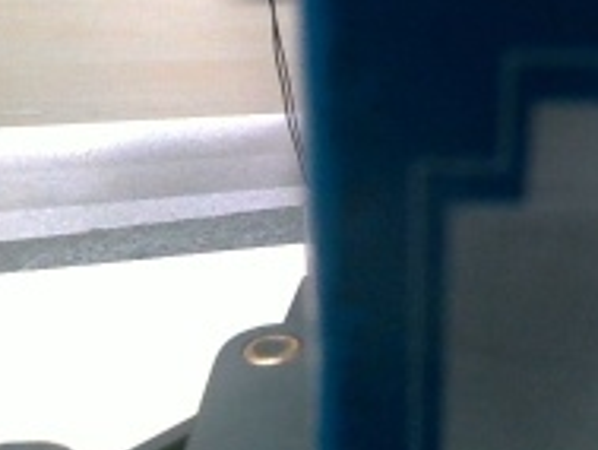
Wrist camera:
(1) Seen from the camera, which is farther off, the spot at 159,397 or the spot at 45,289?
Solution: Between the spot at 45,289 and the spot at 159,397, the one that lies farther from the camera is the spot at 45,289.
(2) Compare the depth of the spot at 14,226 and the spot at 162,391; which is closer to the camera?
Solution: Between the spot at 14,226 and the spot at 162,391, the one that comes first in depth is the spot at 162,391.
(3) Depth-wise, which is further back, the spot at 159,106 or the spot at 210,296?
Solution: Comparing the spot at 210,296 and the spot at 159,106, the more distant object is the spot at 159,106.
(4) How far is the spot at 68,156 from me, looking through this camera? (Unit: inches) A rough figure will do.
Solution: The depth of the spot at 68,156 is 60 inches.
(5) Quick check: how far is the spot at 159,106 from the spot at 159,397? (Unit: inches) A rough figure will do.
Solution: A string stretched from the spot at 159,106 to the spot at 159,397 would measure 47 inches.
